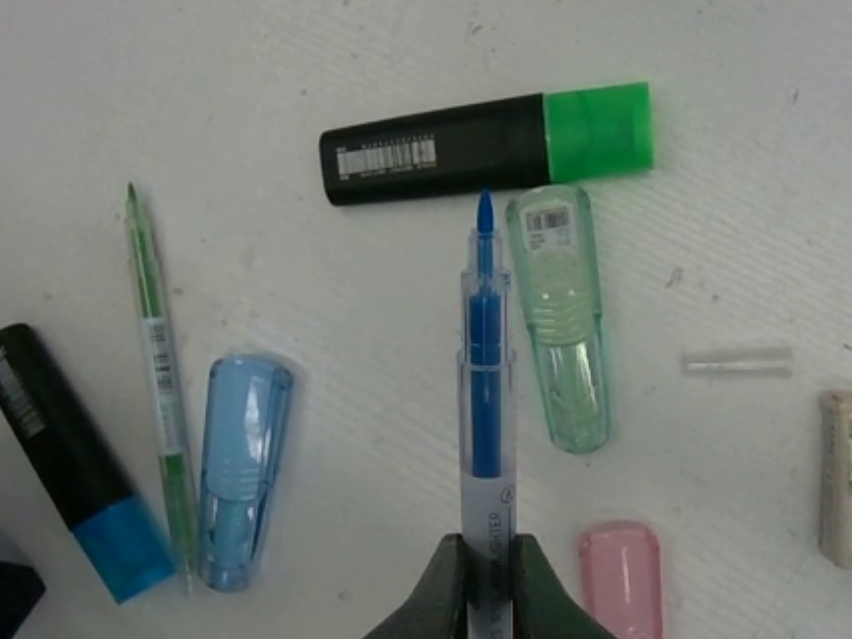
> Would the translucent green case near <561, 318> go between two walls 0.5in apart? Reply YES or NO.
NO.
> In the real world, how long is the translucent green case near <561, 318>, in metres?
Looks like 0.085m.
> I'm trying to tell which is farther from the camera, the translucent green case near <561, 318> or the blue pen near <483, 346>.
Probably the translucent green case.
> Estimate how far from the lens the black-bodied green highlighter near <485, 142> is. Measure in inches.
Looks like 9.4in.
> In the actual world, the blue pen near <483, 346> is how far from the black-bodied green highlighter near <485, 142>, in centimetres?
The distance is about 14.2cm.
